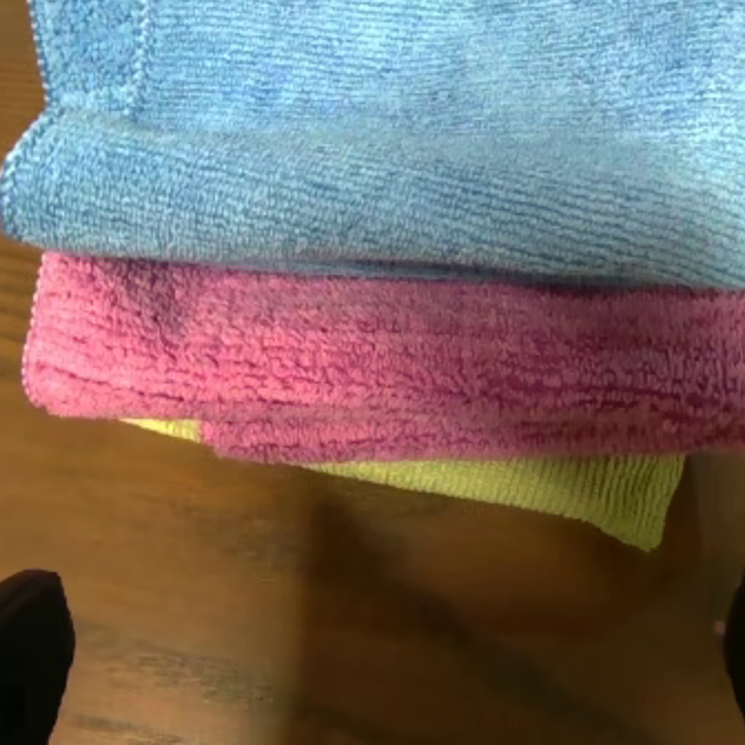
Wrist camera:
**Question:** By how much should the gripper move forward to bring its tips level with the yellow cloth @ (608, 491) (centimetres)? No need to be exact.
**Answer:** 6

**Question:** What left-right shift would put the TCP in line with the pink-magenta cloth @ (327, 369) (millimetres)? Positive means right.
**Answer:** -11

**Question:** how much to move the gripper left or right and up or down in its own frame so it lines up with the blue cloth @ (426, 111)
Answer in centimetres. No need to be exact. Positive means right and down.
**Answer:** [1, -5]

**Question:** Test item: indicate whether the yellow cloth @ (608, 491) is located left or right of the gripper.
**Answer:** right

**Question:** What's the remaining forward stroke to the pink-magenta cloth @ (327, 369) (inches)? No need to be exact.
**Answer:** 2

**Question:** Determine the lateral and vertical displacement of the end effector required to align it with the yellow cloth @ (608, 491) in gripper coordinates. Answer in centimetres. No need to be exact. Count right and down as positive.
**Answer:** [5, 3]

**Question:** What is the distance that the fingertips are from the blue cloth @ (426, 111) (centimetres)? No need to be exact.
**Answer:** 9

